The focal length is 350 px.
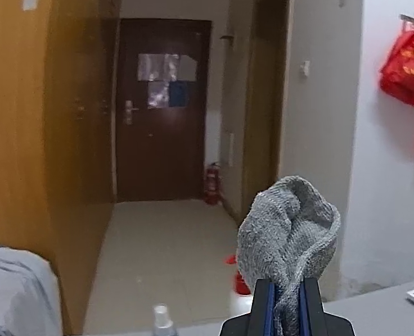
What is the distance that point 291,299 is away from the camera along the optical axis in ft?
0.35

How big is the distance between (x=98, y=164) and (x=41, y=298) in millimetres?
1671

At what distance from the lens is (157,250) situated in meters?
2.65

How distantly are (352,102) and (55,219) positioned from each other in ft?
4.55

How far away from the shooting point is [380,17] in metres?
1.28

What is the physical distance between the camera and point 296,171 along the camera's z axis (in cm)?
196.2

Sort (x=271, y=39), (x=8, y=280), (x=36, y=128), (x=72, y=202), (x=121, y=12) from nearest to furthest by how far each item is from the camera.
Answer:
(x=8, y=280) < (x=36, y=128) < (x=72, y=202) < (x=271, y=39) < (x=121, y=12)

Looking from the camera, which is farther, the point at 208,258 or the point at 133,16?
the point at 133,16

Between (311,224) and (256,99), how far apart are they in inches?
109.55

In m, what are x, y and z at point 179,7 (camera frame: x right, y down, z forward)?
(-0.384, -1.814, 3.649)

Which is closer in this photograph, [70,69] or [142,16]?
[70,69]

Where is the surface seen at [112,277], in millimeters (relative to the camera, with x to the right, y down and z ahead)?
(-664, 715, 2215)

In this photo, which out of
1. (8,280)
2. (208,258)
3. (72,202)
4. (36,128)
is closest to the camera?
(8,280)

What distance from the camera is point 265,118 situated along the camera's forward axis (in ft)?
9.36

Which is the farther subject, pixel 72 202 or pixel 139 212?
pixel 139 212

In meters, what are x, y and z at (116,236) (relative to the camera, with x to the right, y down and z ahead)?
(-0.805, 0.574, 2.908)

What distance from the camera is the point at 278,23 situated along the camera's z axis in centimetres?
246.6

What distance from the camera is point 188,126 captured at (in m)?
3.91

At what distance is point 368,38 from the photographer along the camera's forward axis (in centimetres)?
129.0

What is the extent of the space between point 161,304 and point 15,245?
949 millimetres

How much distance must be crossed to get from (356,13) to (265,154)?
5.574ft

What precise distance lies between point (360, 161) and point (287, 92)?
0.84 m

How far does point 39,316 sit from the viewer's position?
113.4 cm
